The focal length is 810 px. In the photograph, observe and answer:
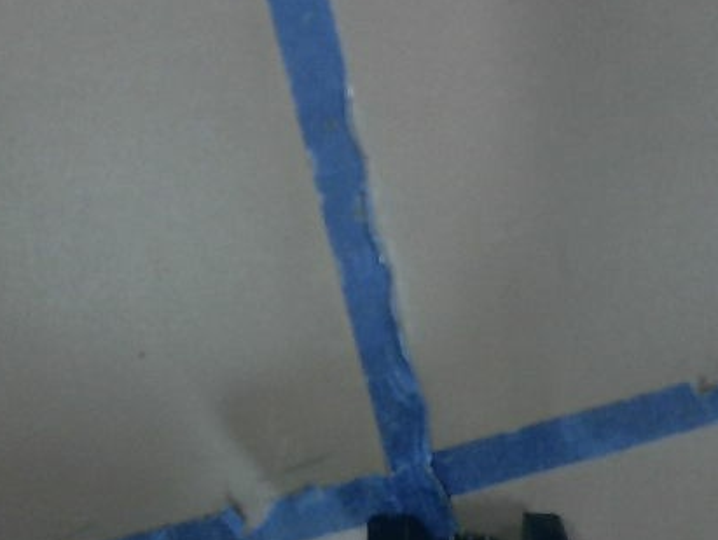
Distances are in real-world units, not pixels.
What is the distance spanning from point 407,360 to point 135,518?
0.195 feet

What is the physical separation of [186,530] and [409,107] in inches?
3.51

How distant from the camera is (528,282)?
14.8cm

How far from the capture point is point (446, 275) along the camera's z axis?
0.147m

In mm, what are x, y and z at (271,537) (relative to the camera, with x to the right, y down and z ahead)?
(-17, 51, 156)

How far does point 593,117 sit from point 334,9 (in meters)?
0.049

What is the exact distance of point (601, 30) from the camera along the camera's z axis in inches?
5.50

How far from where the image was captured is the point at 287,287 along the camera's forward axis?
0.147 meters

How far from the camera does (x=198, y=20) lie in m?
0.137

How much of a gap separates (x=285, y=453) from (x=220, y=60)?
0.072 meters

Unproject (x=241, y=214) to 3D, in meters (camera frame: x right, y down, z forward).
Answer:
(-0.021, -0.010, 0.144)

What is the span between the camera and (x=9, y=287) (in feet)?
0.476

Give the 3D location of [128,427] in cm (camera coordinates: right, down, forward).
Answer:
(-4.2, 2.9, 15.1)

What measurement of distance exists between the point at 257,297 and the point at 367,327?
21 mm

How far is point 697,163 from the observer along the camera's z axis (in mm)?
145

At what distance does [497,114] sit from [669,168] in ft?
0.110

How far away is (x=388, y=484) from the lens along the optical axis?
15.5 centimetres

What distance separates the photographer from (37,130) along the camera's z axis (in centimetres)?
14.0
